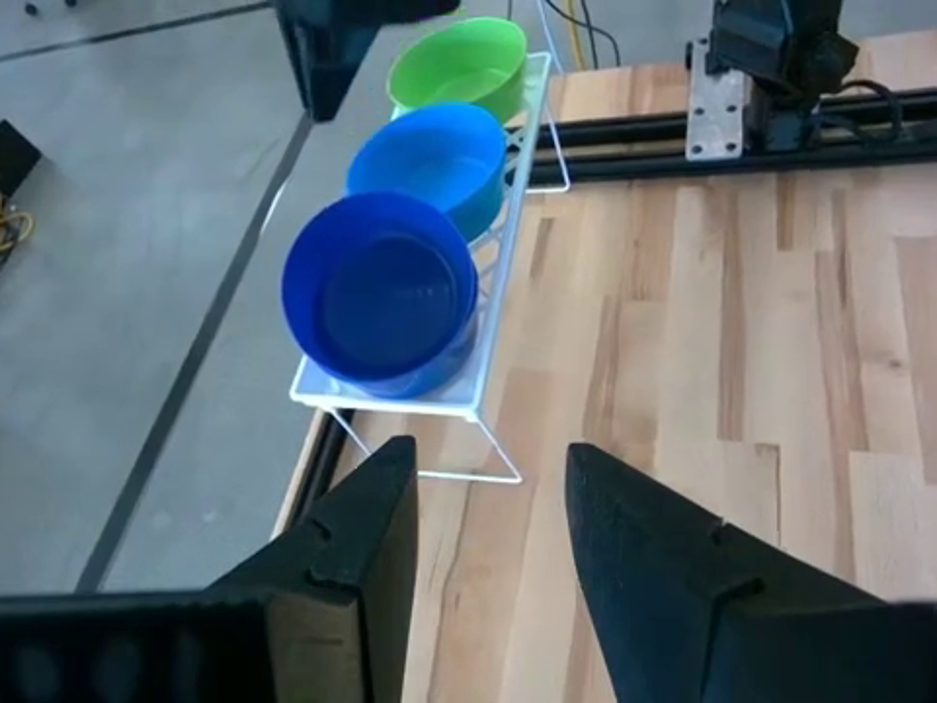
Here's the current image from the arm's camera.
(1) Suppose the picture is rotated 270 degrees clockwise. Is the white rack @ 321,391 then in the top or bottom half? Answer in JSON.
Solution: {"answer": "bottom"}
(2) If the camera swivels sideways, in which direction, right or left, is the white rack @ 321,391 lost before it is ever centred? Answer in JSON.
Solution: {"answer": "right"}
